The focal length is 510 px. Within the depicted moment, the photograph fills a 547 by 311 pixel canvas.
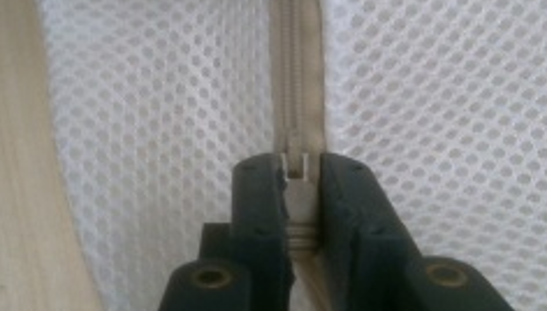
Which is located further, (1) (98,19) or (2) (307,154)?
(1) (98,19)

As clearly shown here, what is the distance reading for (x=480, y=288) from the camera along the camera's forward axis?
0.216 feet

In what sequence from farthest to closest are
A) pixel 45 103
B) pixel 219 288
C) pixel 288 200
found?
pixel 45 103, pixel 288 200, pixel 219 288

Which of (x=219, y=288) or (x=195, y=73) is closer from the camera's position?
(x=219, y=288)

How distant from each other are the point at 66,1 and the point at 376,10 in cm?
9.3

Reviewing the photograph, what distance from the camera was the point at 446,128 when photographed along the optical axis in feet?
0.44

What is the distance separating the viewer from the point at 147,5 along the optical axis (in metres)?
0.14

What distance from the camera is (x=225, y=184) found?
0.12 meters

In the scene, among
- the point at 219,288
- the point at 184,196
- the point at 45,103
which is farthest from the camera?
the point at 45,103

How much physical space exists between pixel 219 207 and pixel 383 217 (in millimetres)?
51

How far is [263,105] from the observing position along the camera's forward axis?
0.11 m

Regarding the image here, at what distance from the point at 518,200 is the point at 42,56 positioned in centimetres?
14.6

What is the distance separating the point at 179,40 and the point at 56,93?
40 mm

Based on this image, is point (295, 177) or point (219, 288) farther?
point (295, 177)

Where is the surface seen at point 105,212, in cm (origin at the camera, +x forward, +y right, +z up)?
(13.5, -4.6, -1.5)

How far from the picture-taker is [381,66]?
0.13 m

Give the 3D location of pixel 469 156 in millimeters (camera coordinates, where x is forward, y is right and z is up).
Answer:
(133, 50, 0)

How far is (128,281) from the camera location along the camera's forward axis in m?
0.13

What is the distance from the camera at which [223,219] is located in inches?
4.62

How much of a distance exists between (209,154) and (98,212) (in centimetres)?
3.6

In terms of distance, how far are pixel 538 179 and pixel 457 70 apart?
3.5 cm

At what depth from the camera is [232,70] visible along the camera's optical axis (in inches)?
5.19

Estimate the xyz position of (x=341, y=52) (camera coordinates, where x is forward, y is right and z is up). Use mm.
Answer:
(110, 15, 22)
